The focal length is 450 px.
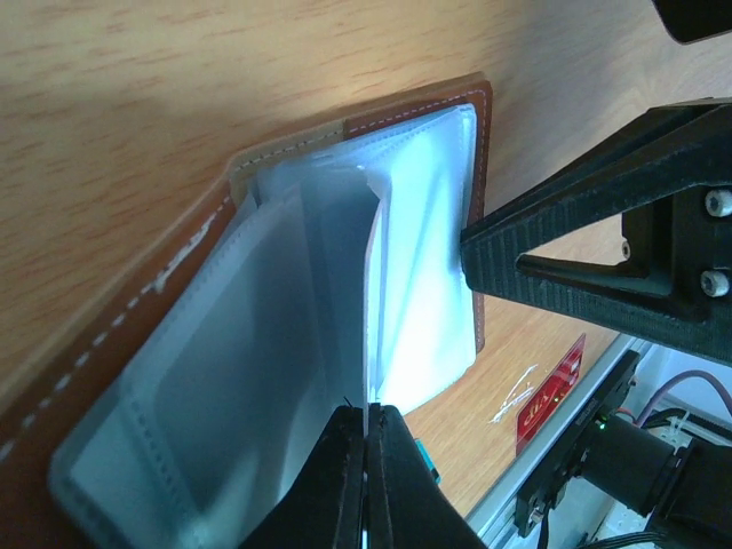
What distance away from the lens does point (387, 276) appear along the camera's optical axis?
0.121 meters

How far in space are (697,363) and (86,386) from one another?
0.748 meters

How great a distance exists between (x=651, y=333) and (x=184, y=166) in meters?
0.125

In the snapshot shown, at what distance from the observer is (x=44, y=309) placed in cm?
7.6

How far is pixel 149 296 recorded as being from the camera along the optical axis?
0.290ft

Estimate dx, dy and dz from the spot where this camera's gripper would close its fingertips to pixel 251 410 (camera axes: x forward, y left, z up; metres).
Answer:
(0.010, 0.027, 0.001)

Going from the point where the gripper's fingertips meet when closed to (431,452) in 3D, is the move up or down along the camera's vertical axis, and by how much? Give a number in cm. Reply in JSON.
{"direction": "down", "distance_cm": 5.1}

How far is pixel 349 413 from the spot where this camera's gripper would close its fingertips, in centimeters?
1.1

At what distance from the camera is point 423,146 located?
0.387 ft

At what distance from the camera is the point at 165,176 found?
0.082 metres

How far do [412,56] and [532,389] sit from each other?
0.230 m

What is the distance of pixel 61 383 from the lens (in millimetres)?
83

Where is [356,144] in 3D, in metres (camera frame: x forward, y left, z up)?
(0.108, 0.001, 0.030)

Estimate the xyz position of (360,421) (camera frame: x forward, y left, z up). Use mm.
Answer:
(85, 0, -29)

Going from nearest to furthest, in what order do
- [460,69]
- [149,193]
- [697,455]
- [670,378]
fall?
[149,193] → [460,69] → [697,455] → [670,378]

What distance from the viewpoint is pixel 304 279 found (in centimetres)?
10.5

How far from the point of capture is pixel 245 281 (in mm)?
96

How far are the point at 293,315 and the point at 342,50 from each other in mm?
60

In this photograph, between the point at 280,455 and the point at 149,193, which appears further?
the point at 280,455

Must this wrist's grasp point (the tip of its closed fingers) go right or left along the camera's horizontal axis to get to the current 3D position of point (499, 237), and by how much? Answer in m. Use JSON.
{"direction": "right", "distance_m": 0.038}

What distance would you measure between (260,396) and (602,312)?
9.6 cm

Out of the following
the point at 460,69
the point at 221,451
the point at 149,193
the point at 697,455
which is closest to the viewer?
the point at 149,193

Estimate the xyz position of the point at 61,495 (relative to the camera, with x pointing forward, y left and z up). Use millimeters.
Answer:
(83, 57, -42)

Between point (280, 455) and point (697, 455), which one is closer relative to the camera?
point (280, 455)

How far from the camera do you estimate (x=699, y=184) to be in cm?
10.7

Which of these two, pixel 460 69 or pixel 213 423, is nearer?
pixel 213 423

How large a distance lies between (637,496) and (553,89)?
33.4cm
